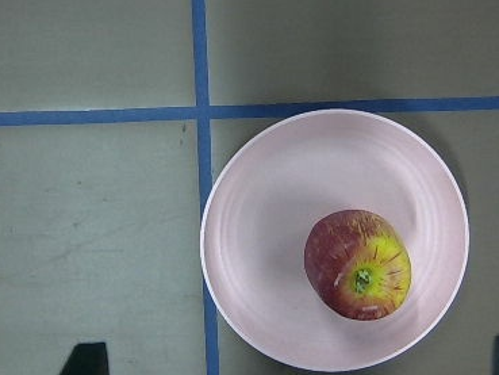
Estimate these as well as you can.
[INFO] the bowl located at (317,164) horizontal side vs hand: right
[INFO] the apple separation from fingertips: 261 millimeters
